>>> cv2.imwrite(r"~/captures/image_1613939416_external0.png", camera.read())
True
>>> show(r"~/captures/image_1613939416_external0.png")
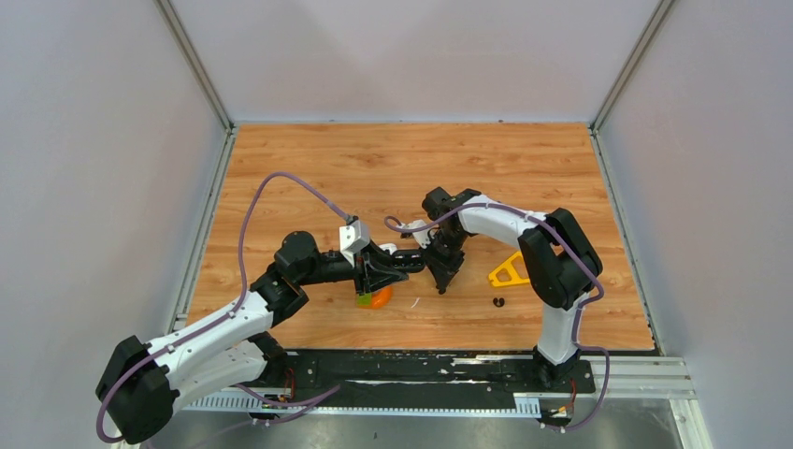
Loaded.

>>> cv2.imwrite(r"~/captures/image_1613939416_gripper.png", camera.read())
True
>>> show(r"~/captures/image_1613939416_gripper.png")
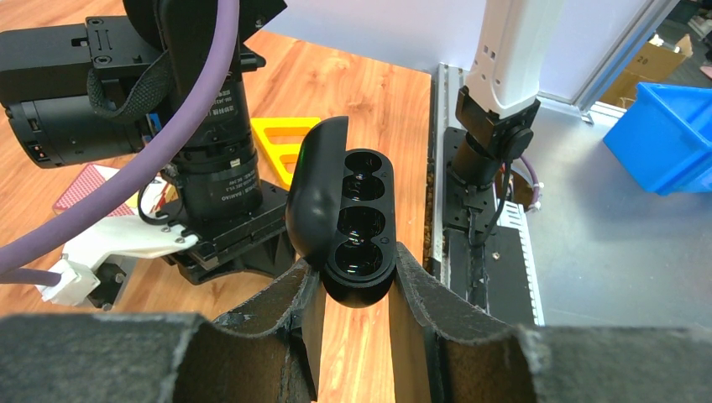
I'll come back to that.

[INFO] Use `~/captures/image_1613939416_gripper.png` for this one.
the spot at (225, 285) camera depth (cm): 35.4
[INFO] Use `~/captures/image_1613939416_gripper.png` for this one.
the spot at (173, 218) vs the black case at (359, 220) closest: black case at (359, 220)
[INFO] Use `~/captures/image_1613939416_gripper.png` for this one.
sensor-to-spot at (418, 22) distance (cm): 67.5
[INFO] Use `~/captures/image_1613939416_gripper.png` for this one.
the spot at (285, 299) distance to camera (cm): 8.6
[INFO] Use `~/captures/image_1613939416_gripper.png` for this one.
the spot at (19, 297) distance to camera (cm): 31.1
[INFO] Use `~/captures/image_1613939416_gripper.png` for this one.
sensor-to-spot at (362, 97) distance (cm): 59.7
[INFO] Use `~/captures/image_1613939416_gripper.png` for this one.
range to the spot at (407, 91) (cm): 63.8
